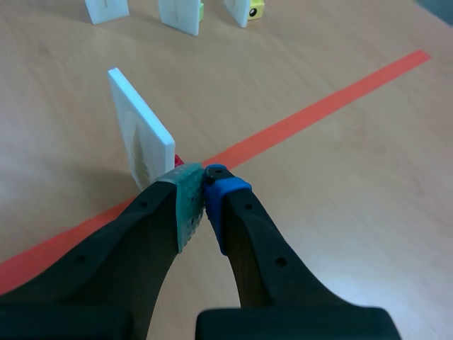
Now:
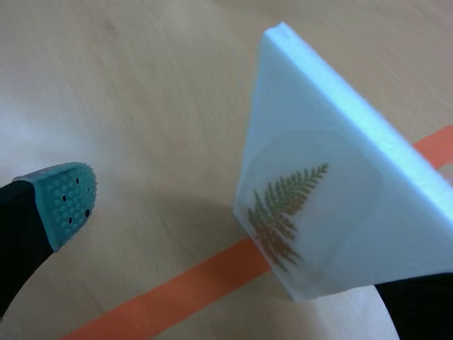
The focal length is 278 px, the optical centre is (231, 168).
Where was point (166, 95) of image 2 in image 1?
[89, 102]
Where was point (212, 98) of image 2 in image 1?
hidden
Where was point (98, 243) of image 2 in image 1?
[35, 201]
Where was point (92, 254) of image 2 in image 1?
[30, 208]
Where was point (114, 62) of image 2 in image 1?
[48, 77]
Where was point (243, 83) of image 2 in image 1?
[147, 93]
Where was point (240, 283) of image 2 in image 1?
hidden
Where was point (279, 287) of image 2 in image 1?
hidden
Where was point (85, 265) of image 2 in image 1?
[25, 215]
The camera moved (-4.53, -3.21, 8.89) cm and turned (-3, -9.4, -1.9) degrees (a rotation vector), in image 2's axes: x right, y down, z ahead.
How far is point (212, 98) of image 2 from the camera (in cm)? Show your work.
In image 1: hidden, so can't triangulate
Depth by eye ≈ 19.4 cm
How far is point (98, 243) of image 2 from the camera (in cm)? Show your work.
In image 1: (35, 201)
Lens distortion: small
Corrected for the turn = (35, 201) rotated by (3, 9.4, 1.9) degrees = (97, 179)
Shift in y = 179 − 243 = -64 px
Pixels from centre = 179 − 168 = 11 px
Depth = (focal length × move down − pixels from centre × move ahead) / shift = (278 × (-3.21) − 11 × 8.89) / (-64) = (-892.38 − 97.79) / (-64) = -990.17 / (-64) = 15.5 cm
